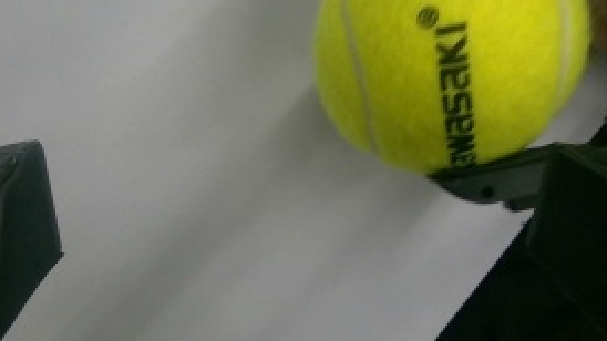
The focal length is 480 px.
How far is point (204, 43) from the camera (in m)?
0.164
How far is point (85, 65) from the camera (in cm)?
15.3
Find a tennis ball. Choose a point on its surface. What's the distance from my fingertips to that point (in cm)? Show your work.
Where the fingertips would meet: pixel (293, 167), depth ≈ 10.8 cm
Tennis ball: pixel (453, 27), depth ≈ 10.1 cm
Ahead = object depth - fingertip depth = 10.1 - 10.8 = -0.7 cm
Right of the fingertips ≈ 3.3 cm
Down from the fingertips ≈ -2.9 cm
Distance = √(ahead² + right² + down²) = √((-0.7)² + 3.3² + (-2.9)²) = 4.4 cm
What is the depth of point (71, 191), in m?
0.152
